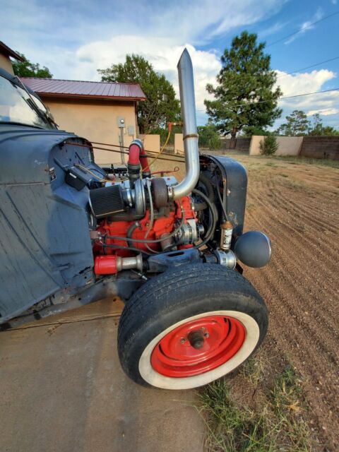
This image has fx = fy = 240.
What distance separates pixel (173, 297) from the camera?
Approximately 111 centimetres.
What distance separates the red engine part at (142, 231) from the camera?
Approximately 163 centimetres.
What distance separates the engine hose at (212, 217) from the camera?
Approximately 167 centimetres.
